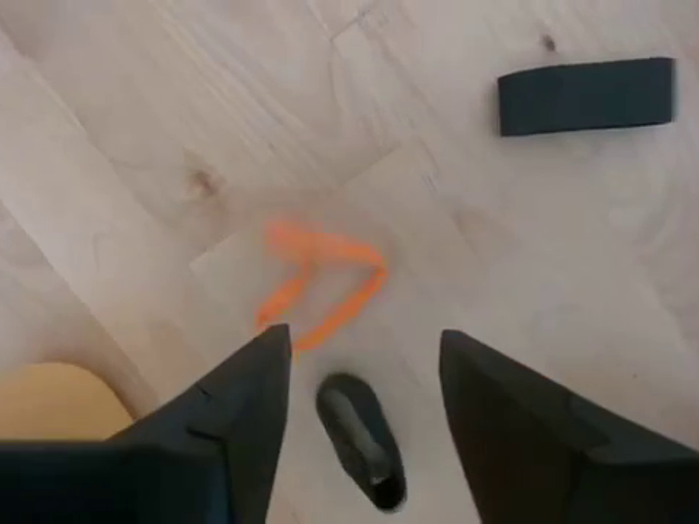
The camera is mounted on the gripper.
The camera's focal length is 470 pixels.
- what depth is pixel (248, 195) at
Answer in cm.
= 17.8
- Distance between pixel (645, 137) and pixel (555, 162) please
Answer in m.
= 0.031
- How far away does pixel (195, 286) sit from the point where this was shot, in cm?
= 18.5
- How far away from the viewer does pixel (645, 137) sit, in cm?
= 17.0
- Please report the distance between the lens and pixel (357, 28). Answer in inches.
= 6.5
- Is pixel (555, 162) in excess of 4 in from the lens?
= yes
